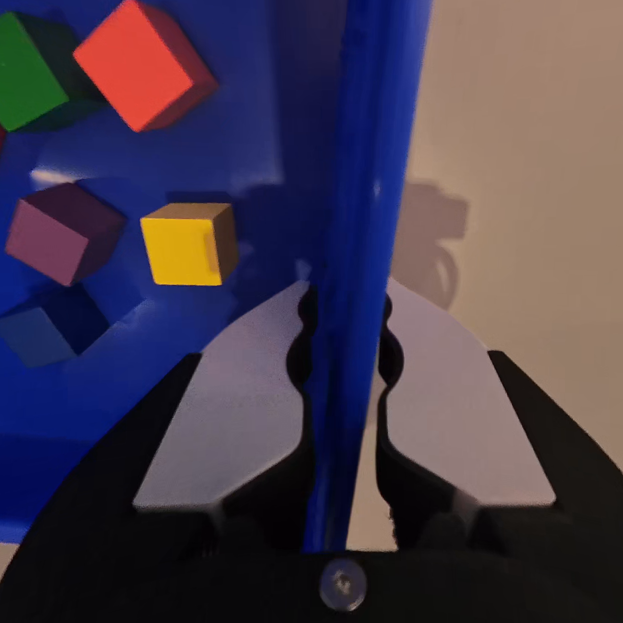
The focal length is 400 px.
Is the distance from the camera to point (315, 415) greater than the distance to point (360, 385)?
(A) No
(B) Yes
(B) Yes
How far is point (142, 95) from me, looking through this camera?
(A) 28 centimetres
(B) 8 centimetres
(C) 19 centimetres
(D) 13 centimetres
(D) 13 centimetres
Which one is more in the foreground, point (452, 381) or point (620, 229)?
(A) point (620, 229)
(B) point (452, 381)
(B) point (452, 381)
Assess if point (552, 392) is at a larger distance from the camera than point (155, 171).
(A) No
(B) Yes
(B) Yes
